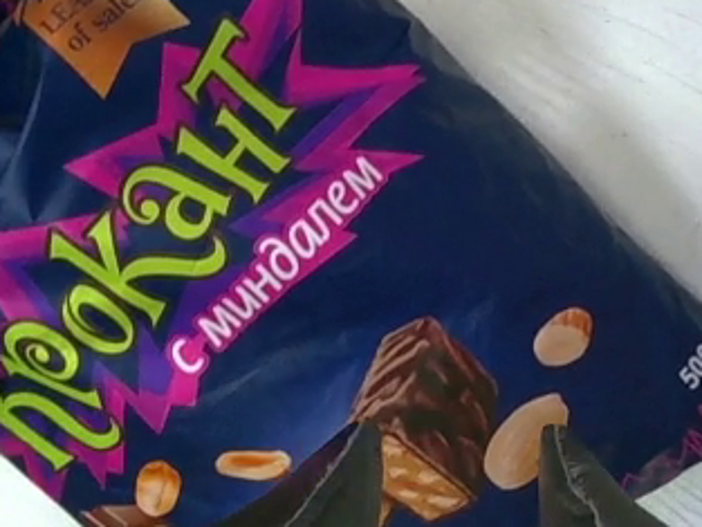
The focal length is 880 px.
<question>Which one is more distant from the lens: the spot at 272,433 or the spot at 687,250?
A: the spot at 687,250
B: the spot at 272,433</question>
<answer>A</answer>
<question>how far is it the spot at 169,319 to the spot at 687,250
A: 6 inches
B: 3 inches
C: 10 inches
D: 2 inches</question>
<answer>A</answer>
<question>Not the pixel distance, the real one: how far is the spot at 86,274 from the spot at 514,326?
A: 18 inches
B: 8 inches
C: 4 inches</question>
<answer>C</answer>
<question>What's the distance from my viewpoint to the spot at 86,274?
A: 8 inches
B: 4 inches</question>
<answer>A</answer>
